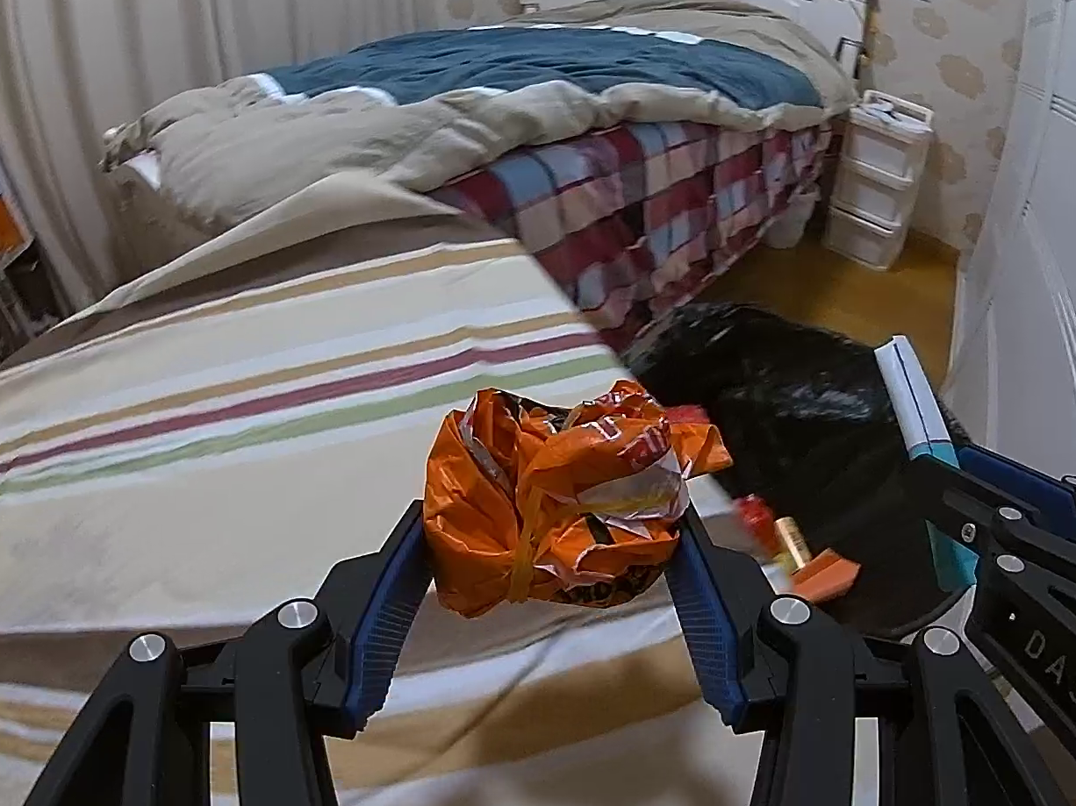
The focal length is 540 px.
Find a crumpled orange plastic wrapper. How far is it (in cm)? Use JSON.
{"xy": [557, 488], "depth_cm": 9.3}
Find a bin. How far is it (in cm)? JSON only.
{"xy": [785, 401], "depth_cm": 39.8}
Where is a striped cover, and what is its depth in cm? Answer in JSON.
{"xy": [189, 453], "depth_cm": 21.6}
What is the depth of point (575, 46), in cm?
114.6
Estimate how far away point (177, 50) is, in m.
1.273
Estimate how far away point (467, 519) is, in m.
0.099
